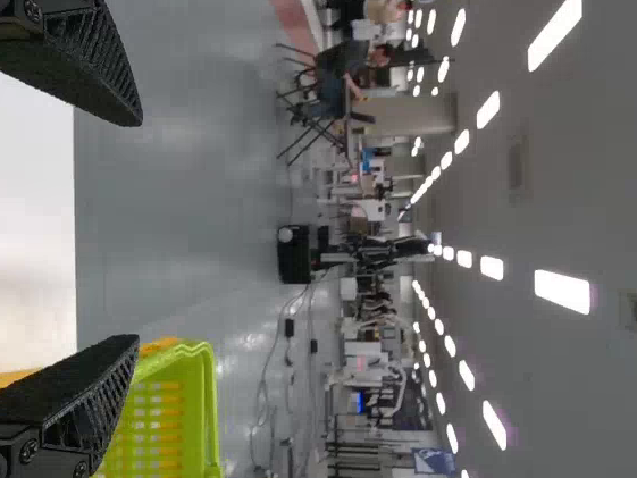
- Please report the distance between the lens and the point at (269,469). Reply in plain English.
- Seen from the camera, the point at (269,469) lies at a depth of 3.97 m.
- From the camera, how far is the point at (168,234)? Reply in plain English.
- Measured from the camera, the point at (168,234) is 2.26 m away.
- From the camera's point of view, is the point at (93,232) more than 0.9 m away? Return a boolean.
- true
